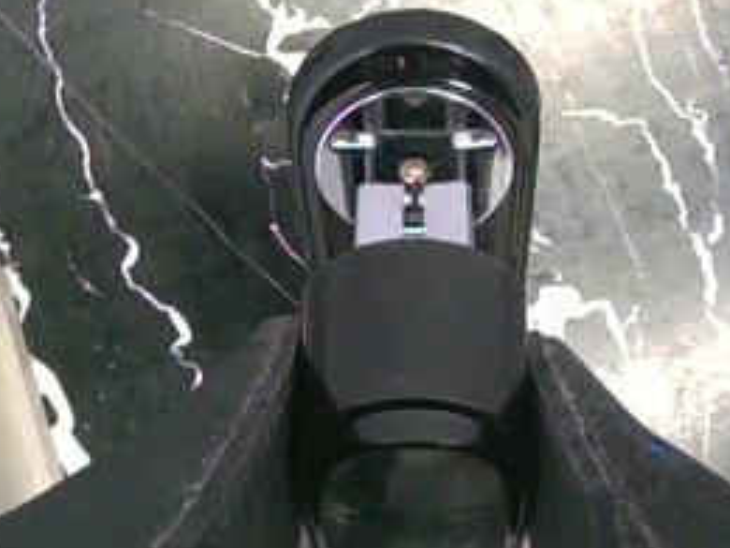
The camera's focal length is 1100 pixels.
- Are the camera and the black plastic stapler at x=414, y=170 separated by more than 11cm?
- yes
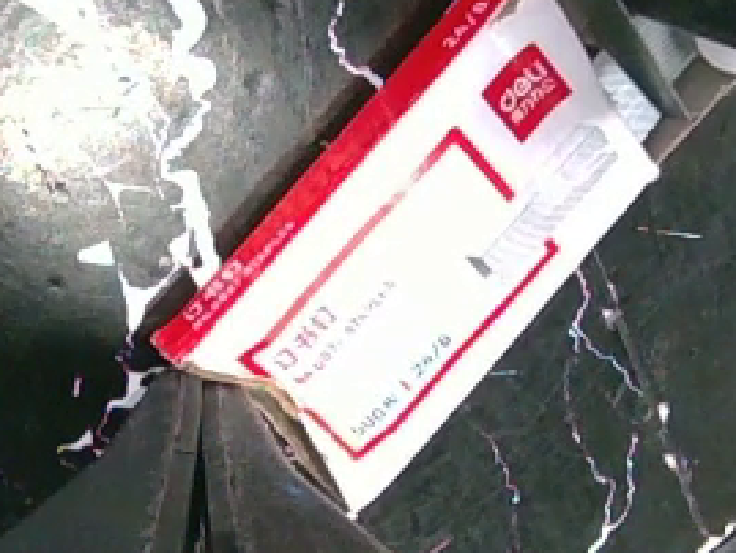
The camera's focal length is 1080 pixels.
- Are the camera and the staple box at x=414, y=277 separated by more than 10cm?
- yes
